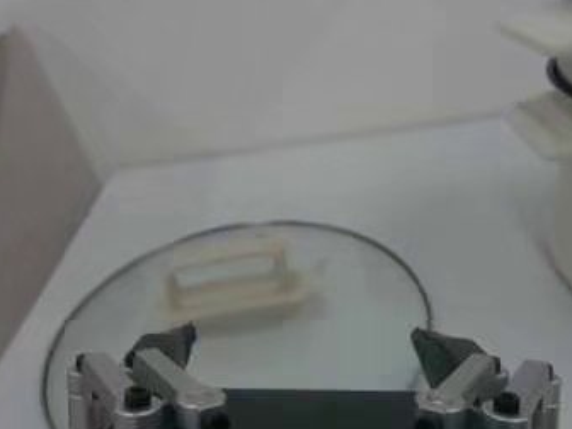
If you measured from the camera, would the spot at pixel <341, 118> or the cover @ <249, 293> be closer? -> cover @ <249, 293>
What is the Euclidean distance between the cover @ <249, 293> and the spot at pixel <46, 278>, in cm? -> 51.0
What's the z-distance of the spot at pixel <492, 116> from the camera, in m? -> 0.680
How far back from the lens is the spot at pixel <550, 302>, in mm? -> 394
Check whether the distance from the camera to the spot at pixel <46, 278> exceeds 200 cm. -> No.
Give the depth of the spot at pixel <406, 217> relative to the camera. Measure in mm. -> 519
